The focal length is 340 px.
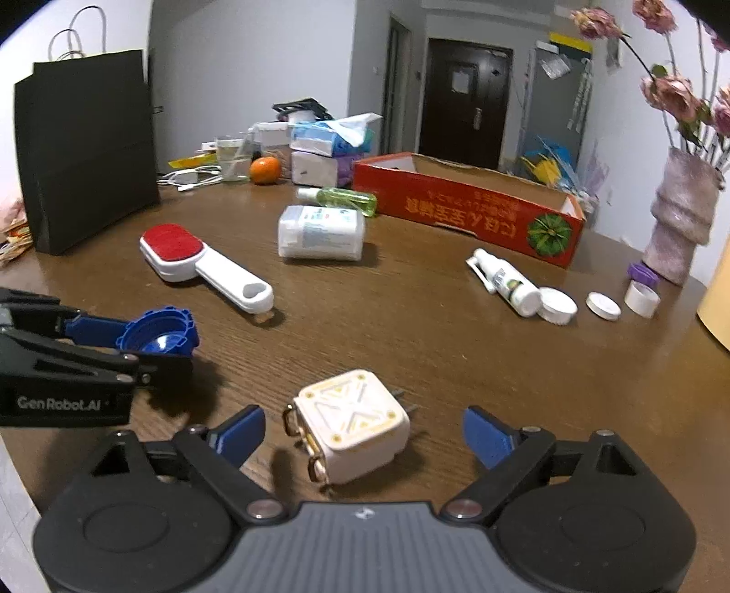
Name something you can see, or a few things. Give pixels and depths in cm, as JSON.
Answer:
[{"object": "white cube-shaped plug charger", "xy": [354, 424], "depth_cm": 14.2}]

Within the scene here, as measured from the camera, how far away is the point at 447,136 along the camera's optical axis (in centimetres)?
406.9

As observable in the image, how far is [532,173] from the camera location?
237.5cm

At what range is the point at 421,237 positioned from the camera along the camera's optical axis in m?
0.407

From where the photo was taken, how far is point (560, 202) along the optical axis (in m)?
0.517

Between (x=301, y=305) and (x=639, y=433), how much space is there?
280 mm

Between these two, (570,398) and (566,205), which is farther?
(566,205)

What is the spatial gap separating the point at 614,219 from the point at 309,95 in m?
2.537

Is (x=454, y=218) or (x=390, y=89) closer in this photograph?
(x=454, y=218)

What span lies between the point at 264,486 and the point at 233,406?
56 mm

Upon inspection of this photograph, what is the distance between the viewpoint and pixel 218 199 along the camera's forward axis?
20.79 inches

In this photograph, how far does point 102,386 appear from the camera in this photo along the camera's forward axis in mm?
91

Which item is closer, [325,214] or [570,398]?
[570,398]

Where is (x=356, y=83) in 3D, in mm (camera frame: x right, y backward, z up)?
(-83, -2371, 2126)

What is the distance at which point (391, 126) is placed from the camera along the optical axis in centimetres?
352.9

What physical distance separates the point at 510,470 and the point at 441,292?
0.246m

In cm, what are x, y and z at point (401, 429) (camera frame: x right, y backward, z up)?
(1.6, -14.8, -4.5)

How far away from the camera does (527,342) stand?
0.251 metres
